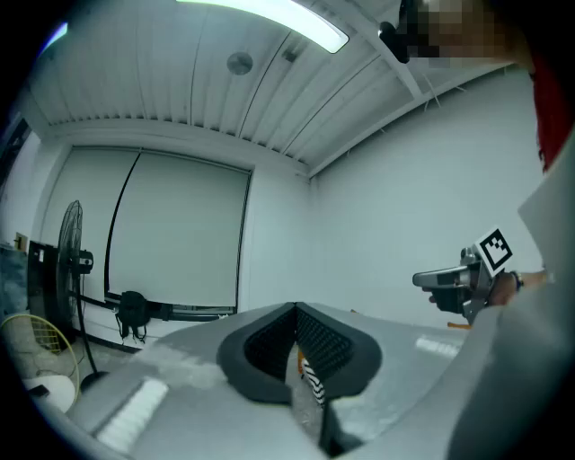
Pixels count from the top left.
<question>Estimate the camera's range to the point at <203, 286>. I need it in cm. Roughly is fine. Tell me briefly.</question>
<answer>Seen from the camera, the point at <203, 286> lies at a depth of 137 cm.</answer>
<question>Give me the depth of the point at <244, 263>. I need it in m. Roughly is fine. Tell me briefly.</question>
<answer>From the lens, the point at <244, 263> is about 1.52 m away.</answer>
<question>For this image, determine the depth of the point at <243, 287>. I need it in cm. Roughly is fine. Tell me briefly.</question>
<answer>The point at <243, 287> lies at roughly 145 cm from the camera.</answer>
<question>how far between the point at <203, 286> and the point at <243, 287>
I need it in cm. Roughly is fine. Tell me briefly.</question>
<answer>The 3D distance between the point at <203, 286> and the point at <243, 287> comes to 49 cm.</answer>
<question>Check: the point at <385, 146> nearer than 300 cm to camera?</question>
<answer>yes</answer>
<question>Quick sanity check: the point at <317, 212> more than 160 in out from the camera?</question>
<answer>no</answer>
